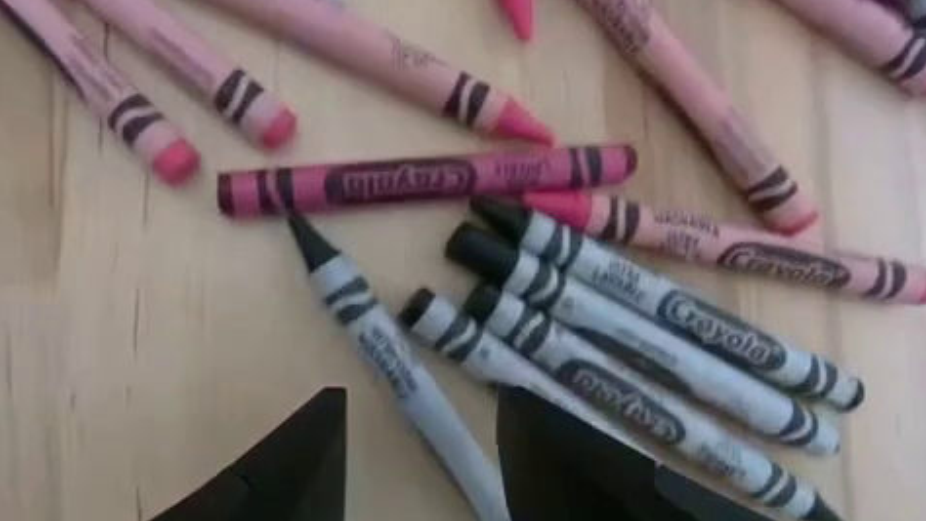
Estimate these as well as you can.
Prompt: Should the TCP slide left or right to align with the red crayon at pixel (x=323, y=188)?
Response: Left.

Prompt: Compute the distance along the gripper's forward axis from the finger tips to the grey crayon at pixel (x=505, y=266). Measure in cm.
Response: 1.7 centimeters.

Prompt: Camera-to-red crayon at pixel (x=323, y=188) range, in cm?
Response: 11.7 centimeters.

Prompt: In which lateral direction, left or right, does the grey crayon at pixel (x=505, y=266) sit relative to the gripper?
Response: Right.

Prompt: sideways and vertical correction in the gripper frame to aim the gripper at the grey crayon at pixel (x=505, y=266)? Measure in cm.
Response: Right 1.4 centimeters, up 2.0 centimeters.

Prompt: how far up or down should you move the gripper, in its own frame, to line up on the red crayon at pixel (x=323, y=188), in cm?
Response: Up 3.4 centimeters.

